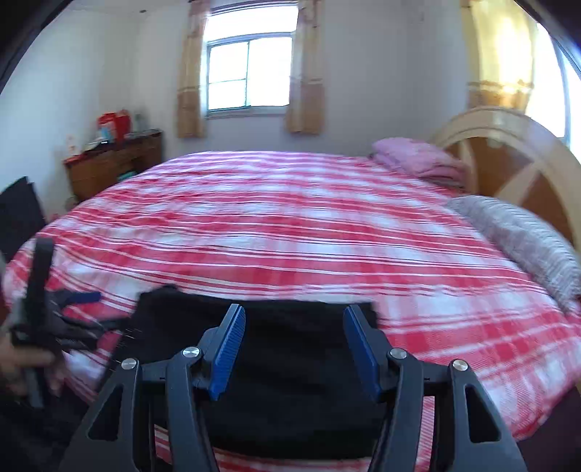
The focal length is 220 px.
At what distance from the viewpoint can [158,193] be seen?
0.67m

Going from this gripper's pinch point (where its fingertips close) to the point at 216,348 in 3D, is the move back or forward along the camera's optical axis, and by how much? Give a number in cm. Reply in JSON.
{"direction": "back", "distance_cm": 5.1}

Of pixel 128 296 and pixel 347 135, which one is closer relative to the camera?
pixel 128 296

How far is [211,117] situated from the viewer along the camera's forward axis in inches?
81.47

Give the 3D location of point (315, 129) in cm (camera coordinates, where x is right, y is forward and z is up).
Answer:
(22.7, 198.4, 119.9)

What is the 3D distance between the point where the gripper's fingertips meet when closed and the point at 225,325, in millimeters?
47

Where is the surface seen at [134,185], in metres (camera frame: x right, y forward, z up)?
(-0.667, 0.743, 0.274)

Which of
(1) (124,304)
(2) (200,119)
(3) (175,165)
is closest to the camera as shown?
(1) (124,304)

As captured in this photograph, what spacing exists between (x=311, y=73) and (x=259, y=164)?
4.850 ft

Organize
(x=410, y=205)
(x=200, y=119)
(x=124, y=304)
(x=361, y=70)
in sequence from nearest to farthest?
1. (x=124, y=304)
2. (x=410, y=205)
3. (x=361, y=70)
4. (x=200, y=119)

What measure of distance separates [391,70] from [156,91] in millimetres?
2740

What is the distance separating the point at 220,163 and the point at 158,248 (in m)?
0.80

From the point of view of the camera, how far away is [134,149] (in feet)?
5.76

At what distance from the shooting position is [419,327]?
0.22 metres

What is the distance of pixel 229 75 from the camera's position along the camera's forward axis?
6.121 ft

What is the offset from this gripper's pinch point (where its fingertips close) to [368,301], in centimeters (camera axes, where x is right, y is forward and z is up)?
(9.5, 13.9, -2.9)

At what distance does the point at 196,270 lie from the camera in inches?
13.37

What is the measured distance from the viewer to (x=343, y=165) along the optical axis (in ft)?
3.63

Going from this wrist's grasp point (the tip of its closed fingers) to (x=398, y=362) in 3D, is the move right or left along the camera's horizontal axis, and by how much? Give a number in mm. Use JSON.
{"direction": "right", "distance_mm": 37}

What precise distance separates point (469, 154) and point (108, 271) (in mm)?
1614

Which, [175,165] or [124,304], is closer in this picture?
[124,304]

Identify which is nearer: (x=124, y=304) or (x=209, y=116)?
(x=124, y=304)

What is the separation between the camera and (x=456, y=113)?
3.331 feet

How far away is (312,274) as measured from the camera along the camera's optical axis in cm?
33.4

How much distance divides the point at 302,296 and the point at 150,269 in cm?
27.1

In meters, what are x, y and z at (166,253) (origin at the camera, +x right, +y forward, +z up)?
(-0.244, 0.385, -0.006)

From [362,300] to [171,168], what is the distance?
116.5cm
